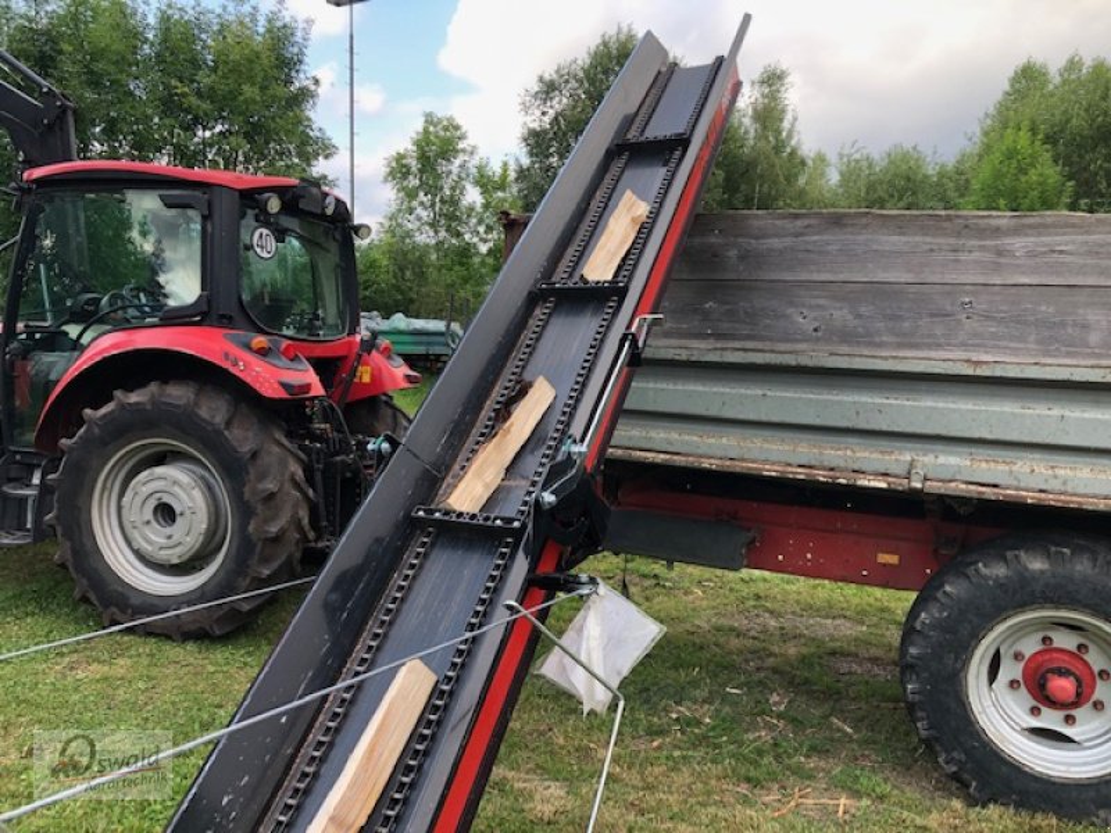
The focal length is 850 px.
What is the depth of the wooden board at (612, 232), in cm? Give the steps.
Edge pixels: (639, 197), (591, 283)
Real size ≈ 33.1 cm
Size in the image = √((639 - 591)² + (283 - 197)²) = 98 px
Depth = focal length · real size / size in the image = 850 · 33.1 / 98 = 287.1 cm
